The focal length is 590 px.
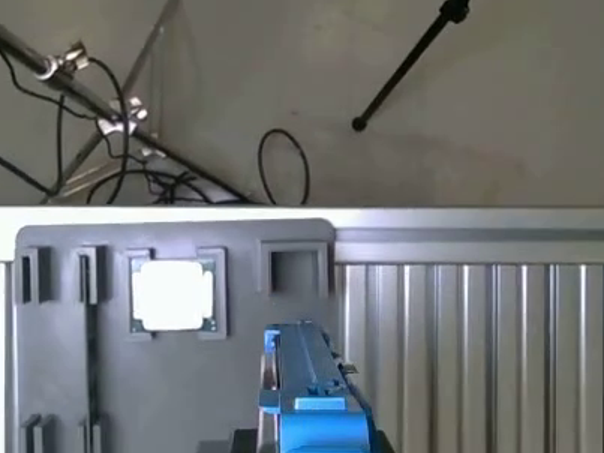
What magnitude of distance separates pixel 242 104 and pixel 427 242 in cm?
89.3

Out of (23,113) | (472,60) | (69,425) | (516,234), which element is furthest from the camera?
(472,60)

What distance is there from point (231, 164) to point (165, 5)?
36.2cm

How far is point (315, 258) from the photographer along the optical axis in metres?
0.38

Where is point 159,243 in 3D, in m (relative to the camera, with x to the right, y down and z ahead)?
(-0.093, 0.011, 0.379)

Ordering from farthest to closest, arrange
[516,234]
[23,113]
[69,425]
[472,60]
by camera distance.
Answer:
1. [472,60]
2. [23,113]
3. [516,234]
4. [69,425]

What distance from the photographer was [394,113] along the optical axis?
49.53 inches

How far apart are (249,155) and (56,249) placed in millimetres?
868

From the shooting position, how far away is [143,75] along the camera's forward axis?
1209 millimetres

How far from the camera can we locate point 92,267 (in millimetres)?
355

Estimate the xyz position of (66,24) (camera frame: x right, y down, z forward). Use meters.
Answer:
(-0.494, -0.424, 1.200)

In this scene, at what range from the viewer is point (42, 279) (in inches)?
14.12

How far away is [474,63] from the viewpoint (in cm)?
127.7

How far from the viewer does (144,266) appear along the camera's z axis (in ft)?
1.20

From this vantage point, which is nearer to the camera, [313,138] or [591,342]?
[591,342]

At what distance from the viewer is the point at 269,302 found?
38.5cm

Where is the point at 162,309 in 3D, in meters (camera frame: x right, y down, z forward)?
(-0.088, 0.052, 0.367)

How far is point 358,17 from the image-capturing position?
1.26 meters

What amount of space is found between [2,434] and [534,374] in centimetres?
35.8

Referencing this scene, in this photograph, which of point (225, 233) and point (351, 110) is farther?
point (351, 110)

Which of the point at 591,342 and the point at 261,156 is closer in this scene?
the point at 591,342

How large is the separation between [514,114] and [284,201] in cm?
52.7

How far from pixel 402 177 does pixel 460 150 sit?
0.454 feet
